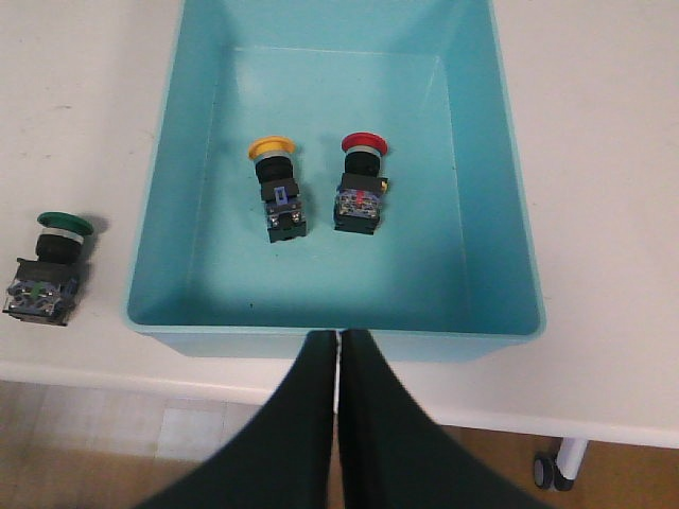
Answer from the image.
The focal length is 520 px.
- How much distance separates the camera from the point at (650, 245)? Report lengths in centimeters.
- 44.0cm
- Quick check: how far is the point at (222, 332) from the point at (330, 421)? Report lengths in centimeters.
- 20.7cm
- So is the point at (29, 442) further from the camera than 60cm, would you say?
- yes
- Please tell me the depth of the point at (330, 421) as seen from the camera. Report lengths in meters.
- 0.084m
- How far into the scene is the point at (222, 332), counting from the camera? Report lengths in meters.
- 0.281m
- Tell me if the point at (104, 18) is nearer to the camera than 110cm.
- yes
